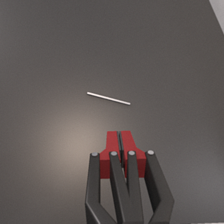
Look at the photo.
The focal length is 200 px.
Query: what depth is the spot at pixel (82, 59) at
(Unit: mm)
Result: 259 mm or so.
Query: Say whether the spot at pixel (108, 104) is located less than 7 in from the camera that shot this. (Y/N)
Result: N
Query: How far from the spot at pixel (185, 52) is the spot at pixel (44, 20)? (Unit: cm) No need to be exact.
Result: Close to 20 cm.
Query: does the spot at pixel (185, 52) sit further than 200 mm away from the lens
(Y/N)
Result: Y
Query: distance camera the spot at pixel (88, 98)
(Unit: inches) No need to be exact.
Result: The spot at pixel (88, 98) sits about 10 in away.
